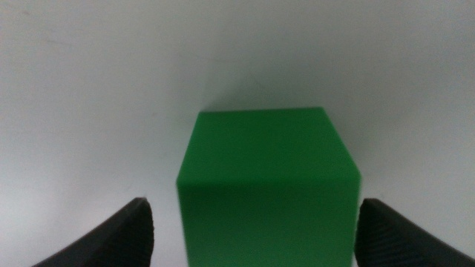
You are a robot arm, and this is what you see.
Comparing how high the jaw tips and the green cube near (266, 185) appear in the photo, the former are lower.
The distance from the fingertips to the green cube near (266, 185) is 3.2 cm.
